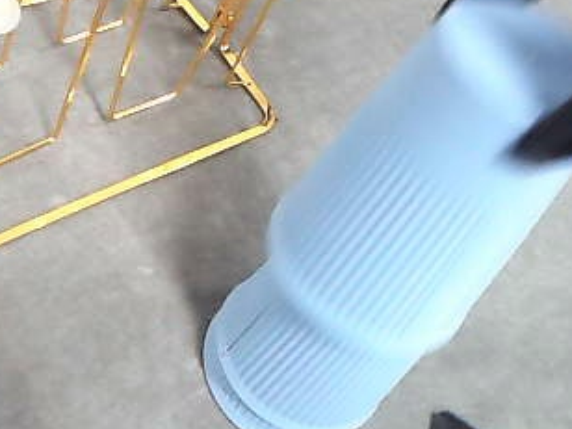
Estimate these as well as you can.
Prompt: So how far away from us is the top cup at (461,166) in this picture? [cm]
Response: 26.2 centimetres

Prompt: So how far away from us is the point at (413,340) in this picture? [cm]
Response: 31.9 centimetres

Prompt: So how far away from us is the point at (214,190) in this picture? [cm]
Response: 46.0 centimetres

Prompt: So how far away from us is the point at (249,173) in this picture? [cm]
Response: 47.6 centimetres

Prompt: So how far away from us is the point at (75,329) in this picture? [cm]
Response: 38.2 centimetres

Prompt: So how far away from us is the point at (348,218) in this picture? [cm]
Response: 29.7 centimetres

